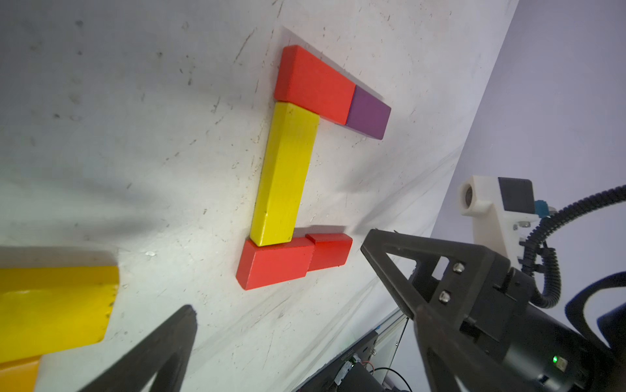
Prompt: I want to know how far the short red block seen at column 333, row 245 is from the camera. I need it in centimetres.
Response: 21.2

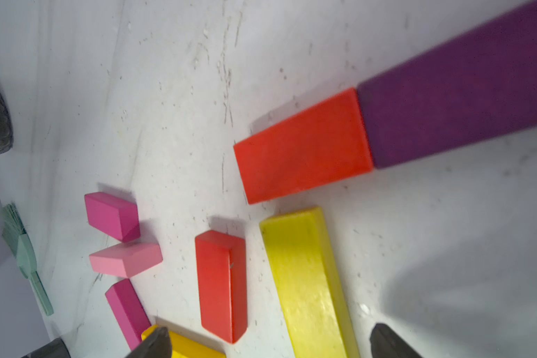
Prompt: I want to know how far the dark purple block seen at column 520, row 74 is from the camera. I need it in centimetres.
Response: 6.0

